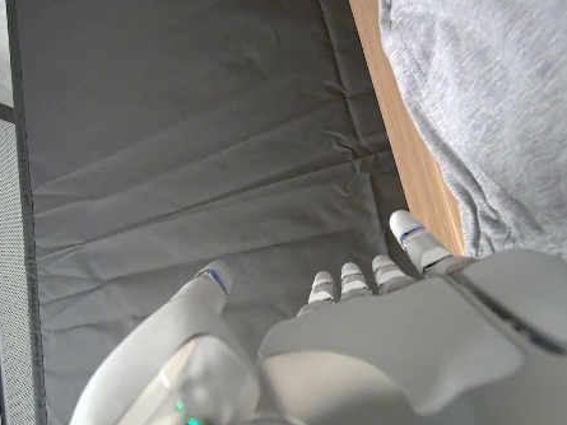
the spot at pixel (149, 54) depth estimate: 25.1 in
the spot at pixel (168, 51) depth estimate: 24.7 in
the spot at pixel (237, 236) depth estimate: 21.0 in
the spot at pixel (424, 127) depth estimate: 9.3 in
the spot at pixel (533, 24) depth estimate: 5.0 in
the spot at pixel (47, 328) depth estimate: 23.5 in
